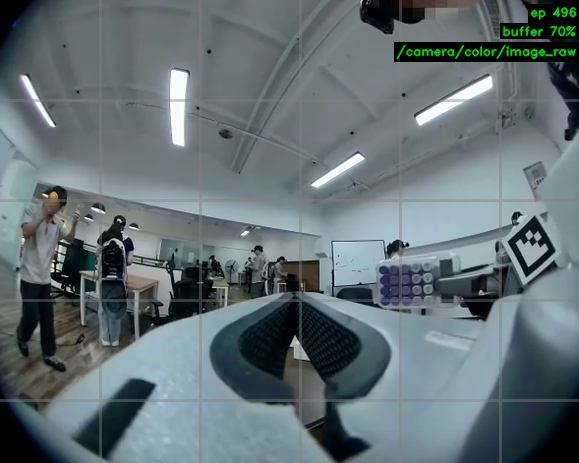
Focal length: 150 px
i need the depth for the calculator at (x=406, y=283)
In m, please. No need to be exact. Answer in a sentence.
The photo places the calculator at (x=406, y=283) at a depth of 0.2 meters.

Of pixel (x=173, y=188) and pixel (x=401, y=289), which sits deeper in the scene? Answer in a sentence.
In this photo, of pixel (x=173, y=188) and pixel (x=401, y=289), the more distant one is pixel (x=173, y=188).

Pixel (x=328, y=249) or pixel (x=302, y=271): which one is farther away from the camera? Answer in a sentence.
Looking at pixel (x=328, y=249) and pixel (x=302, y=271), the one further back is pixel (x=302, y=271).

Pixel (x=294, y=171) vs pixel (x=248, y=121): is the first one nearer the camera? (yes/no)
No

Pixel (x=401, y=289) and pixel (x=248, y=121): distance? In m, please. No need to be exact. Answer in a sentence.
Pixel (x=401, y=289) and pixel (x=248, y=121) are 2.7 meters apart.

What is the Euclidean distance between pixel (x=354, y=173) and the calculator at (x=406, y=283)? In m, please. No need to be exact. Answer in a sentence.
The straight-line distance between pixel (x=354, y=173) and the calculator at (x=406, y=283) is 3.4 meters.

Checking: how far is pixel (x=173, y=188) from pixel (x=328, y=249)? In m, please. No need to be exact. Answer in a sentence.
Pixel (x=173, y=188) and pixel (x=328, y=249) are 4.1 meters apart.

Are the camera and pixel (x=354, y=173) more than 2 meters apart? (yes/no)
Yes

